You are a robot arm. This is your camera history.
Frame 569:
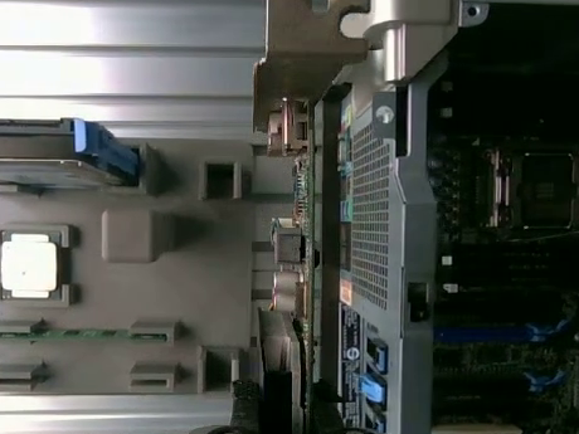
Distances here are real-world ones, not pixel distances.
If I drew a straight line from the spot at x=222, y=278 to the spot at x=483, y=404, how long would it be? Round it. 24 cm
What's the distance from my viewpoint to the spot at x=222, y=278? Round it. 40 cm
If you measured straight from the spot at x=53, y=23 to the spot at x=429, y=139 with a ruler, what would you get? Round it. 32 cm
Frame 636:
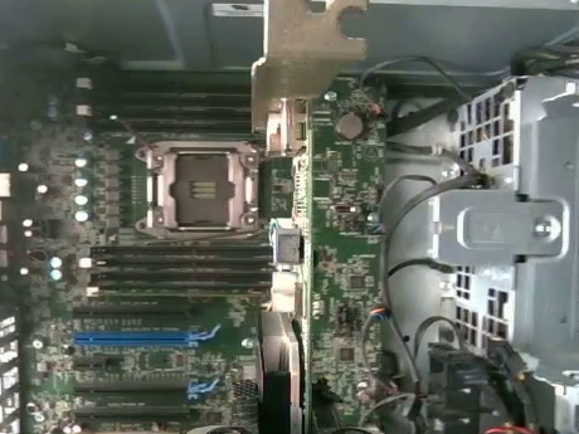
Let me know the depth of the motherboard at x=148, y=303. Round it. 38 cm
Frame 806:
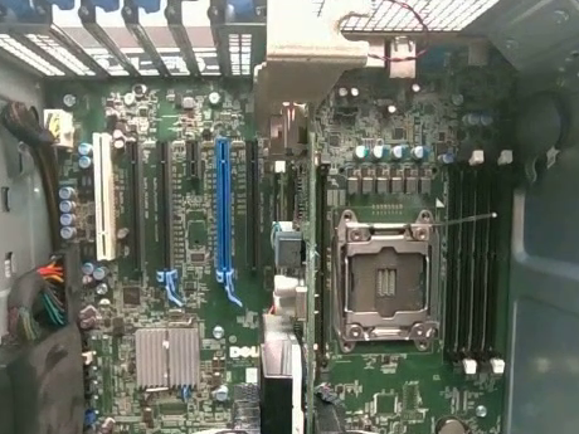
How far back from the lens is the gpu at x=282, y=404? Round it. 12 cm
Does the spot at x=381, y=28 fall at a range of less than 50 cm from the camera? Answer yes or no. yes
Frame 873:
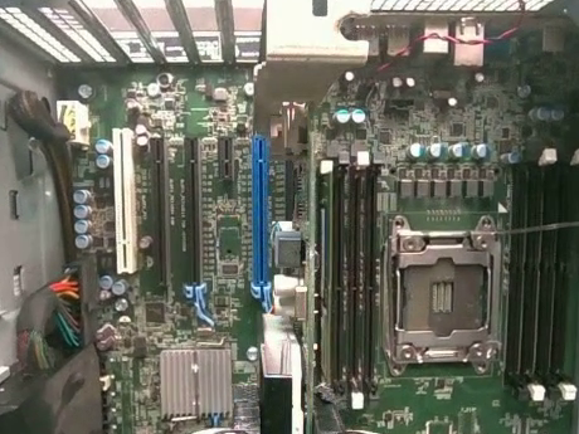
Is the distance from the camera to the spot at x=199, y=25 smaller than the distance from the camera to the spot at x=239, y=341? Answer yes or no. yes
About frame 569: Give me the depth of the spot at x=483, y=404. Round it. 41 cm
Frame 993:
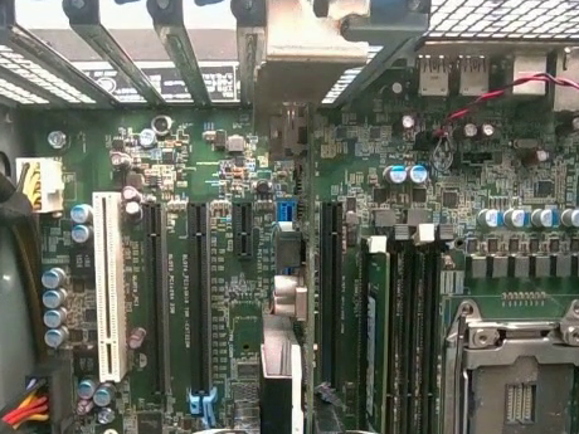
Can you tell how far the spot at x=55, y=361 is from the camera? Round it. 22 cm
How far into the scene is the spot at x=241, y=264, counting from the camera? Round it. 23 cm
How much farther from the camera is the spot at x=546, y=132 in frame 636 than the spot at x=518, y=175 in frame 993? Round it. 8 cm
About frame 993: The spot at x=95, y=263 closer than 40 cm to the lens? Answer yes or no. yes
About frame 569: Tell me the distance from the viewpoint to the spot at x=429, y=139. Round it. 41 cm
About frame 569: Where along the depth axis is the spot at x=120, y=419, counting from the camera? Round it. 40 cm
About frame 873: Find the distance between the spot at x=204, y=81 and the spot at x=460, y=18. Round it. 15 cm
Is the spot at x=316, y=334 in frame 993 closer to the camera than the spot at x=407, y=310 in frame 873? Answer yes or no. yes
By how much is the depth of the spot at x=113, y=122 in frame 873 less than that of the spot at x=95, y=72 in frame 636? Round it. 7 cm
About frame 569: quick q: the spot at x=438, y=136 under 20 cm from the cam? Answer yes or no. no
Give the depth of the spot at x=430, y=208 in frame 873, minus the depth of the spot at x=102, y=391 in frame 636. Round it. -6 cm
